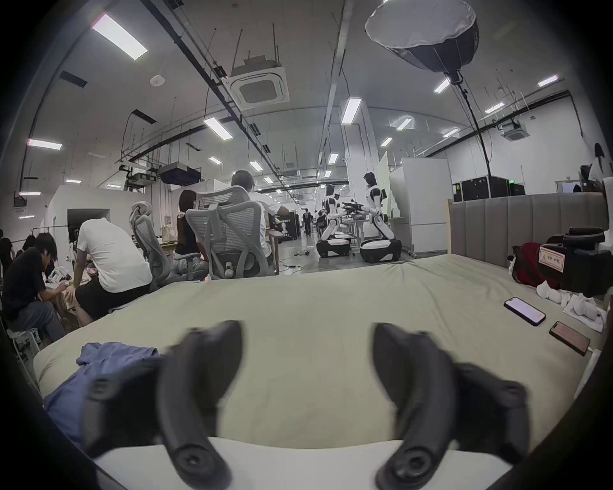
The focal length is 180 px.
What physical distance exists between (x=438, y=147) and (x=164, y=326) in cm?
918.1

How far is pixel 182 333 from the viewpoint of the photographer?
443 mm

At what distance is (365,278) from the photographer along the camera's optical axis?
2.786 feet

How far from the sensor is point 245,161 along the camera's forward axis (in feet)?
22.205

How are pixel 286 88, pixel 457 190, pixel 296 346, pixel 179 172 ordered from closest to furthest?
pixel 296 346 → pixel 286 88 → pixel 457 190 → pixel 179 172

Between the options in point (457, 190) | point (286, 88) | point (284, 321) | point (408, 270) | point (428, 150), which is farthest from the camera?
point (428, 150)

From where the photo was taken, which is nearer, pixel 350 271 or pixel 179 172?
pixel 350 271

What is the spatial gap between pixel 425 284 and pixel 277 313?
59.3 centimetres

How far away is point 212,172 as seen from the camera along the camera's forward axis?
21.128 ft

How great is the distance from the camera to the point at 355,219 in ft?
12.266

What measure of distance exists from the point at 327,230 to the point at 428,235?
2.041 m

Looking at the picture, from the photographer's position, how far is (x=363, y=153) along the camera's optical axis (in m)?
5.327

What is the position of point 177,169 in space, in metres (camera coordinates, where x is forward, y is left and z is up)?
(4.851, 4.420, 2.603)

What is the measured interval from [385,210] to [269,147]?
5.770 metres

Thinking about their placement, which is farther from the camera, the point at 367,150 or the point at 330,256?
the point at 367,150

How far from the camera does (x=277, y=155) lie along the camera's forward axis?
718.7 cm

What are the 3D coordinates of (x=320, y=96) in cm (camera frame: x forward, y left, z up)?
(435.8, -41.5, 460.1)

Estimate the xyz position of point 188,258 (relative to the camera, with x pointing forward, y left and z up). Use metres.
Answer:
(1.435, 1.085, -0.123)

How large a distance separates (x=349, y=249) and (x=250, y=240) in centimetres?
291.4

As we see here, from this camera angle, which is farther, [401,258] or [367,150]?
[367,150]

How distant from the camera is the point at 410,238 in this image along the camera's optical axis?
2.884 metres

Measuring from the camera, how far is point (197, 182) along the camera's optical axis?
606.2 cm

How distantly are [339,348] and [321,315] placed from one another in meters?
0.179
